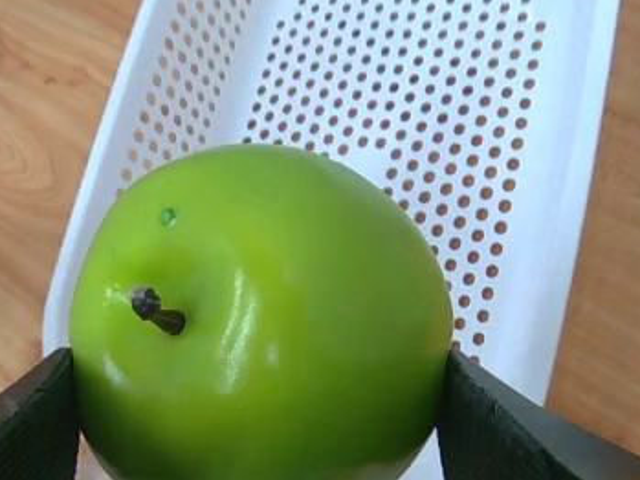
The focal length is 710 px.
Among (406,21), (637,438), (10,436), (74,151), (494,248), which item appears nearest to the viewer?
(10,436)

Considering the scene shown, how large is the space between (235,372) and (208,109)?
0.34m

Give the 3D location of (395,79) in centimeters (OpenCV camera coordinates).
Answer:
(4.3, -9.4, 42.5)

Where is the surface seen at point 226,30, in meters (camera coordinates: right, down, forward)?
(-0.059, -0.131, 0.446)

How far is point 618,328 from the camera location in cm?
34.7

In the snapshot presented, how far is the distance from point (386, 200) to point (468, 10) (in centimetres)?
32.6

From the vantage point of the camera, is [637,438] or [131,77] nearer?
[637,438]

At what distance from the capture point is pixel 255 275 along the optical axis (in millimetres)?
116

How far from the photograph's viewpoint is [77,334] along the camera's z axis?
130mm

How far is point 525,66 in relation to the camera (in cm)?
40.1

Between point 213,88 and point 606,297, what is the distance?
0.25m

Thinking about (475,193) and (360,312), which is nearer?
(360,312)

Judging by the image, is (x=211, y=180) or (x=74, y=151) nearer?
(x=211, y=180)

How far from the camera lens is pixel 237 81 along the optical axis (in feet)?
1.49

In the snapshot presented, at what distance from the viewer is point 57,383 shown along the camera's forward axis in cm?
11.9

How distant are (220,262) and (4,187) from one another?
442 mm

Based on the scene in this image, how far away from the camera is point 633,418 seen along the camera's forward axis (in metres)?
0.33

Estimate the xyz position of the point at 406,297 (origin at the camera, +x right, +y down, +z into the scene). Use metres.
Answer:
(0.015, 0.010, 0.125)

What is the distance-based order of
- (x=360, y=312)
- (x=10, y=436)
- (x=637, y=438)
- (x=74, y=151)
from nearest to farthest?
(x=10, y=436) < (x=360, y=312) < (x=637, y=438) < (x=74, y=151)

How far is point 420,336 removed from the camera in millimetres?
126

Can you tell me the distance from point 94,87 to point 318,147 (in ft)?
0.62

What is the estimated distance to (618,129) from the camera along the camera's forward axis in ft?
1.25

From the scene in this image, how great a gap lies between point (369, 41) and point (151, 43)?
0.434ft
